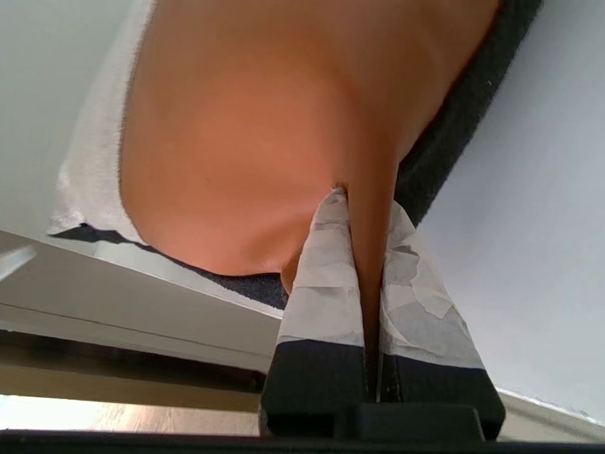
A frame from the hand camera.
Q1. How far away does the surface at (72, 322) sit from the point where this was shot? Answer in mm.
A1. 567 mm

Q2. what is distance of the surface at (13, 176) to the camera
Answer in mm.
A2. 498 mm

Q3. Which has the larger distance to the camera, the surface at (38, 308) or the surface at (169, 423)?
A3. The surface at (169, 423)

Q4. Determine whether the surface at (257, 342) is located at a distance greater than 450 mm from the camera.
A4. Yep

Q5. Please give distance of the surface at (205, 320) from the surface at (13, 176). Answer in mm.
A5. 343 mm

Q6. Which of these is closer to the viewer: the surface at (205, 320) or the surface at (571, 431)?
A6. The surface at (571, 431)

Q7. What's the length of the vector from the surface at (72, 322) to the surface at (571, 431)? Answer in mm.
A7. 635 mm

